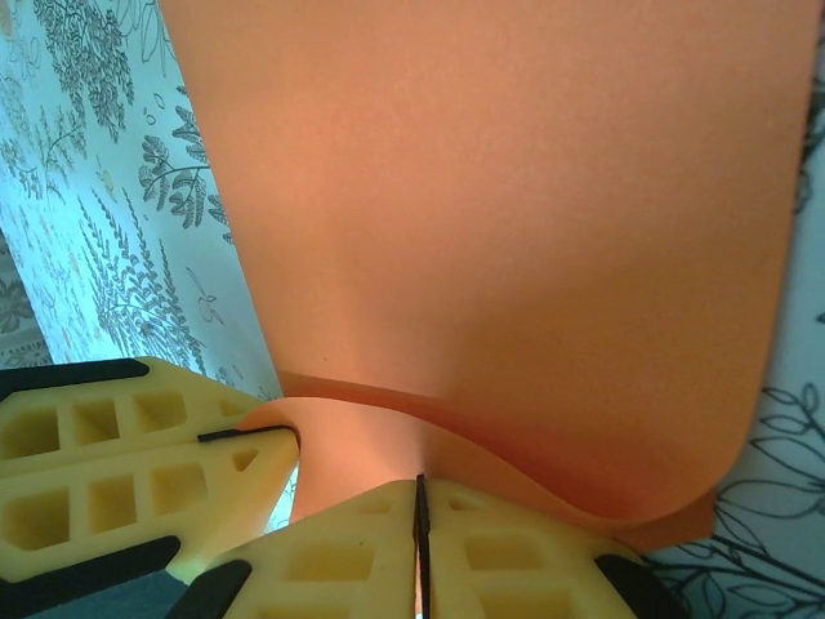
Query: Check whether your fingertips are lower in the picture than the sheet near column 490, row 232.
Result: Yes.
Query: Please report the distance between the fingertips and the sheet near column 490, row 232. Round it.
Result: 5 centimeters.
